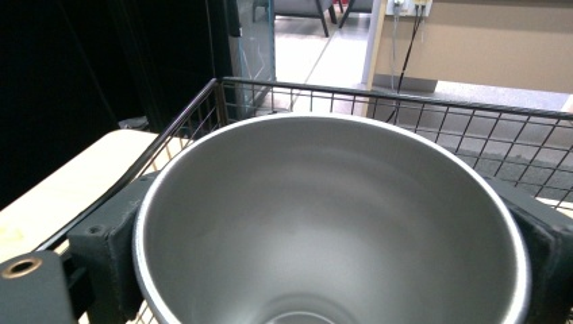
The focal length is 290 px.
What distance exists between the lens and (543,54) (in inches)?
44.96

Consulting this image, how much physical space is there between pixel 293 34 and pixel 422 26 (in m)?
1.831

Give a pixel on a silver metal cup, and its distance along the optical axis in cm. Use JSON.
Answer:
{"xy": [325, 203], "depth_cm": 11.1}

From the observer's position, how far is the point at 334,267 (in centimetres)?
11.6

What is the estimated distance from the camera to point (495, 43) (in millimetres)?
1158

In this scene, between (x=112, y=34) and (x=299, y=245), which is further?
(x=112, y=34)

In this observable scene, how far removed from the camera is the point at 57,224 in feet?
0.985

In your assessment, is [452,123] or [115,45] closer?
[115,45]

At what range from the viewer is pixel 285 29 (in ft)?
9.701

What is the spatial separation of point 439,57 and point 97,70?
138.0cm

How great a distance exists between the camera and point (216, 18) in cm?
112.3

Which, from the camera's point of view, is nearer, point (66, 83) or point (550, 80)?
point (66, 83)

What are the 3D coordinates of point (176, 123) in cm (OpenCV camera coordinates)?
(-5.2, -1.8, 14.0)

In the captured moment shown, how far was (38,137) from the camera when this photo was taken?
958 millimetres

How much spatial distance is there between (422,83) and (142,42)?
5.154 feet

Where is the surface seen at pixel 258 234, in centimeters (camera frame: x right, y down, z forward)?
(-1.0, 2.7, 11.0)

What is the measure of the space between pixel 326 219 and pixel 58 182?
1.225ft

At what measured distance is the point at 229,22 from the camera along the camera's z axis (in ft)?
3.847
